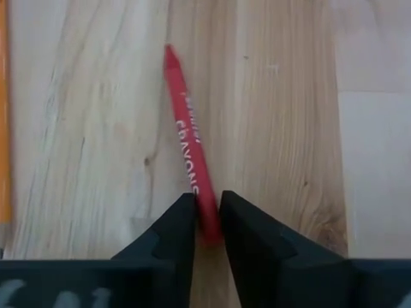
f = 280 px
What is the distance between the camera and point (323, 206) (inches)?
It's 3.9 in away.

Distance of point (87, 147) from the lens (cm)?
The camera is 10.1 cm from point (87, 147).

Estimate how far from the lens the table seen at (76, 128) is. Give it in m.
The depth is 0.103 m.

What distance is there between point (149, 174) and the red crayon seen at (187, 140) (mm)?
That's roughly 19 mm.

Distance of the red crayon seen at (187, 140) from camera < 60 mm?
no

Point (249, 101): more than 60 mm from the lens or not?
yes

